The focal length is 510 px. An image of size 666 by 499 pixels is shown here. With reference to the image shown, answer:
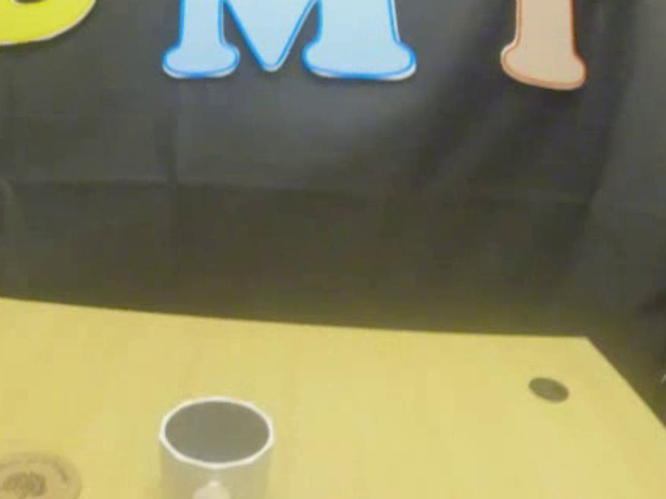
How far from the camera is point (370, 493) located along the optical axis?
369mm

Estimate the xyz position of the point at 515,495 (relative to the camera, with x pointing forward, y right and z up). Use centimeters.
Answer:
(37.5, 17.7, -23.4)

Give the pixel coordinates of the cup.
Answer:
(214, 463)

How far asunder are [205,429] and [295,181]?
0.441m

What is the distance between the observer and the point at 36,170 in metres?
0.682

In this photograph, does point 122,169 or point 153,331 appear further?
point 122,169

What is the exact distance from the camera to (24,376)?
440 millimetres

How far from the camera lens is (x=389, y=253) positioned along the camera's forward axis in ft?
2.379

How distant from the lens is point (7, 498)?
0.277 metres

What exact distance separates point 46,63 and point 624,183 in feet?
3.012

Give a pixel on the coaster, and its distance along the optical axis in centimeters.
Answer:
(28, 485), 29.8 centimeters

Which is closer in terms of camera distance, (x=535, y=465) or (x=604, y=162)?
(x=535, y=465)

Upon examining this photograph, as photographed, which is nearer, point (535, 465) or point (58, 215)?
point (535, 465)

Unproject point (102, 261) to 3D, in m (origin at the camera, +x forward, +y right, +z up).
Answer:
(0.726, -0.359, -0.017)

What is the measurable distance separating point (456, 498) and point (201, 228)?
0.532 metres

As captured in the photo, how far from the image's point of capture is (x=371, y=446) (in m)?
0.430

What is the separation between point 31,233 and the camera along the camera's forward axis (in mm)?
709

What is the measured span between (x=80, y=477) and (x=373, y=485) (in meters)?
0.245

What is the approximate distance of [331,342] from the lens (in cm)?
61.5

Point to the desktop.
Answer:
(453,448)
